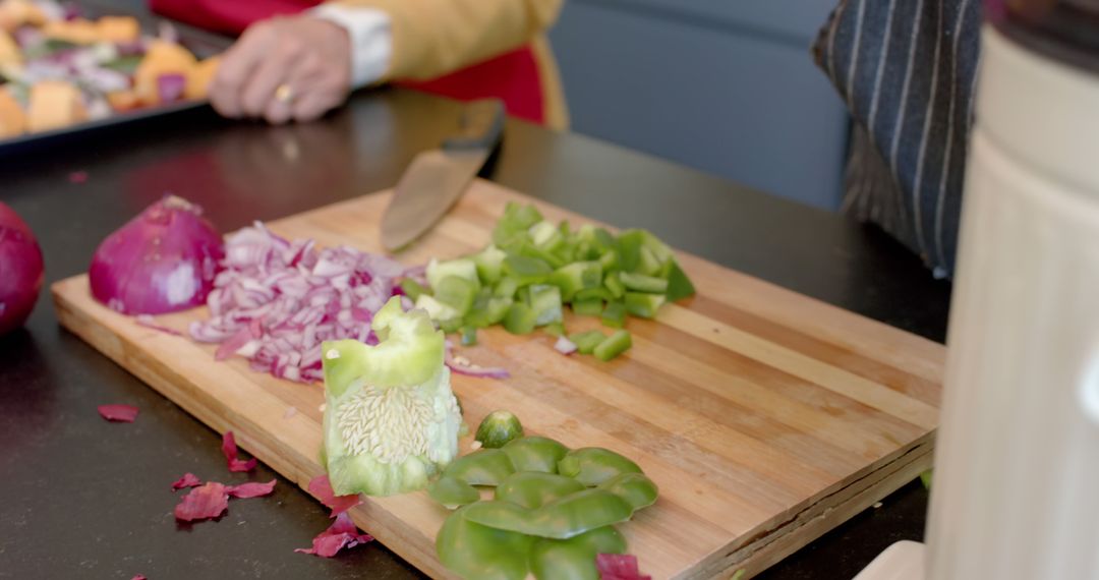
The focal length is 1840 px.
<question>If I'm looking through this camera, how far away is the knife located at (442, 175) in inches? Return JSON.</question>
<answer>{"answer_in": 49.8}</answer>
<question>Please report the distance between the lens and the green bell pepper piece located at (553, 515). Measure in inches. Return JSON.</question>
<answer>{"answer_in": 32.1}</answer>
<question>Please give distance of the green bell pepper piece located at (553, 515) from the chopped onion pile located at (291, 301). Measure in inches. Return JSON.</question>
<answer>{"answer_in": 11.3}</answer>
